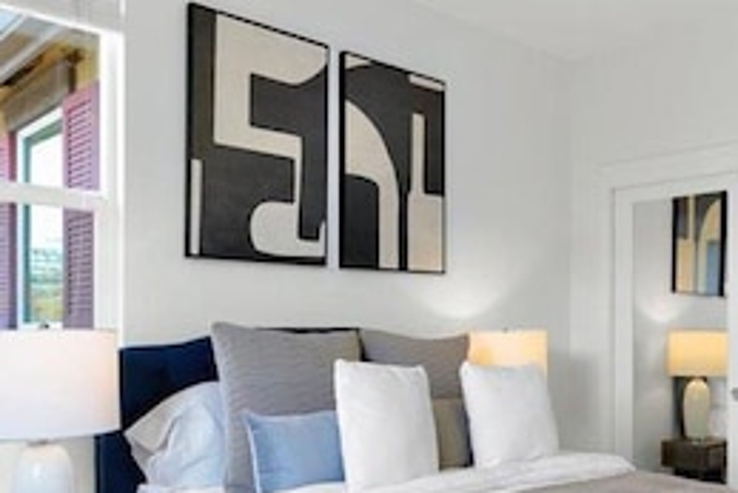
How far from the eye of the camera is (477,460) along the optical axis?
288 centimetres

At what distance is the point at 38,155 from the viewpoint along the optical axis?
299cm

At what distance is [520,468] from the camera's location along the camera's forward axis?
107 inches

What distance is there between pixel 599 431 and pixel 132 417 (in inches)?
109

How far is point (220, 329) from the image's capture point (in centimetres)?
286

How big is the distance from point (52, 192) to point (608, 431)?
315 cm

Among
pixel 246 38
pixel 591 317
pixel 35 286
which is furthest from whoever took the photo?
pixel 591 317

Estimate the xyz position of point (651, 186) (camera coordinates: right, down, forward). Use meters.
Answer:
(1.57, -0.32, 4.46)

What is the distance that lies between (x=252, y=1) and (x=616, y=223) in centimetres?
235

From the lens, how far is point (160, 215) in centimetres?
315

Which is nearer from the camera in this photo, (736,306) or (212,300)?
(212,300)

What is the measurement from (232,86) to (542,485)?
196cm

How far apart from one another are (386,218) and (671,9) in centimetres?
177

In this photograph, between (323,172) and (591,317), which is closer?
(323,172)

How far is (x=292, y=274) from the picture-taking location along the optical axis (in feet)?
11.5

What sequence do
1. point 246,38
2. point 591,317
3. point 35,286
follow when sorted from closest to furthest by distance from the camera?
1. point 35,286
2. point 246,38
3. point 591,317

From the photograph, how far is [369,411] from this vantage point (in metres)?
2.57

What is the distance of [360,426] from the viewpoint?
2539 mm

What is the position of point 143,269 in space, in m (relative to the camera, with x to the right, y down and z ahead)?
(-0.82, 0.10, 3.09)

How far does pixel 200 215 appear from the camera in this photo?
10.6 ft

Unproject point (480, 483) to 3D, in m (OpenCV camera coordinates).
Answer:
(0.35, 0.75, 2.47)

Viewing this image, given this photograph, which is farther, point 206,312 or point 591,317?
point 591,317

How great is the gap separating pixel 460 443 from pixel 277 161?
1.39 meters
